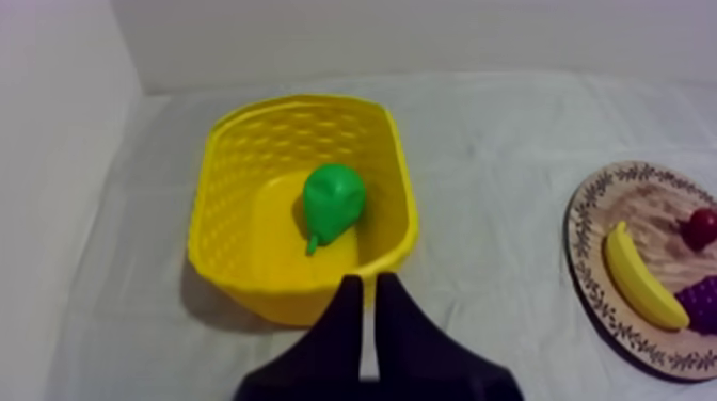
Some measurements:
how far between the point at x=275, y=138 and the point at x=46, y=194
I need it in cm.
Answer:
29.6 cm.
the point at x=275, y=138 further than 30 cm from cam
Answer:
Yes.
How far from the camera would you say the point at x=478, y=333 is, in cm?
Answer:
38.1 cm.
What distance separates the point at x=46, y=194 from the camera, in cm?
Answer:
39.0 cm.
Judging from the image, how far is the point at x=382, y=84 from the point at x=456, y=157, in cm?
Answer:
19.0 cm.
I'd like the distance from the camera to the point at x=127, y=44. I need it in cm.
Answer:
57.3 cm.
